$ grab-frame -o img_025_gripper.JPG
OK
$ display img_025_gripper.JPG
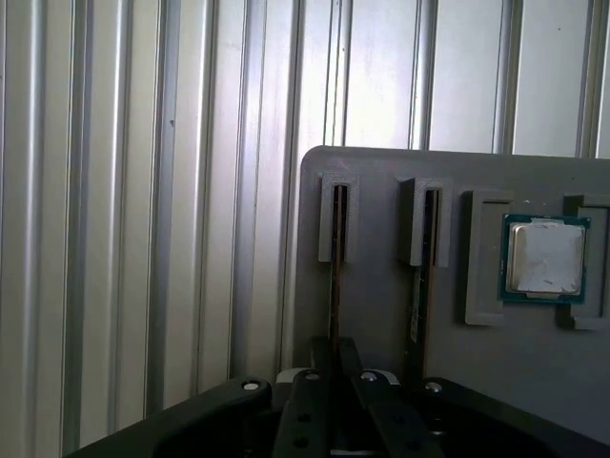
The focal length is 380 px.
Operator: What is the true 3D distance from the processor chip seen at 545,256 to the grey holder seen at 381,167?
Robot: 8 centimeters
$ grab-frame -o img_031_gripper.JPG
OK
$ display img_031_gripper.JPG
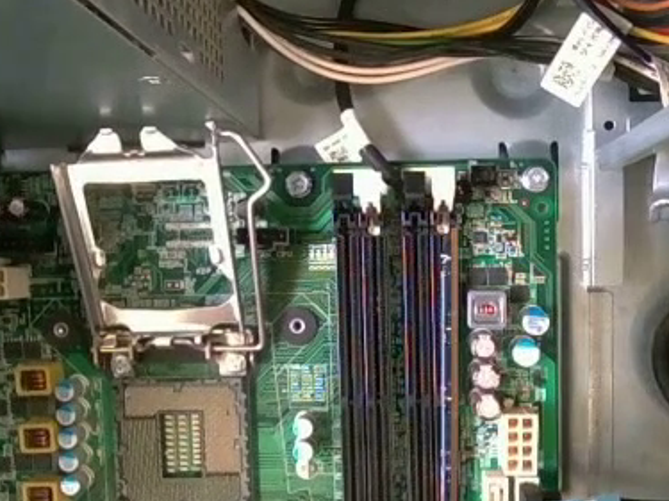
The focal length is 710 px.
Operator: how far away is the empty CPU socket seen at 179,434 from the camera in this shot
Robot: 22 centimeters
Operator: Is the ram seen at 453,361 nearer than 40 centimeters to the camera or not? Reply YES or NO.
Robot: YES
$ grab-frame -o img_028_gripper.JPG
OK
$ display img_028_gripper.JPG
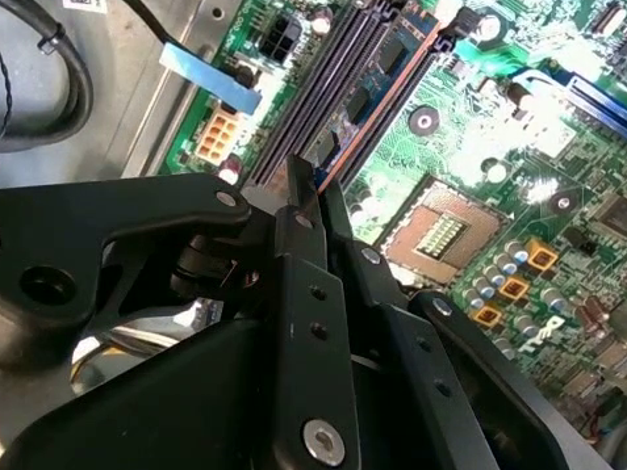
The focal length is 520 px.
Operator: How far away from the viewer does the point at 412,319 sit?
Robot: 10 centimeters
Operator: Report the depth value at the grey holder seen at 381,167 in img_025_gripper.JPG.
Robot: 17 centimeters
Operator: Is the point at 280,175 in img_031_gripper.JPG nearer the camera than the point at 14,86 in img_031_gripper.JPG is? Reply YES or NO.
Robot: NO
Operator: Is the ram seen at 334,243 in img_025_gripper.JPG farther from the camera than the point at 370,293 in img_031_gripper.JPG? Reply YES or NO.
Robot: NO
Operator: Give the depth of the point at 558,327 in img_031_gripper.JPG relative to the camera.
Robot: 21 centimeters
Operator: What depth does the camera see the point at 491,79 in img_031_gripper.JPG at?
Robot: 23 centimeters
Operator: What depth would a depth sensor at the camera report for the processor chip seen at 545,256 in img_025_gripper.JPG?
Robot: 16 centimeters
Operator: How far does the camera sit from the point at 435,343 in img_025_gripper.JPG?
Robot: 17 centimeters
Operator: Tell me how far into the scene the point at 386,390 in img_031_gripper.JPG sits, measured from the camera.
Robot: 21 centimeters
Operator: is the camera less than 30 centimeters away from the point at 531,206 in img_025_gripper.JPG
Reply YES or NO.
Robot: YES
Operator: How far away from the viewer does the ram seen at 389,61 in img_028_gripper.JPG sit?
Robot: 18 centimeters
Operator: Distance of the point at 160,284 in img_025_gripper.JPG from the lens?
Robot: 18 centimeters
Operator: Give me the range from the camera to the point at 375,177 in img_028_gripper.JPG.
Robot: 21 centimeters
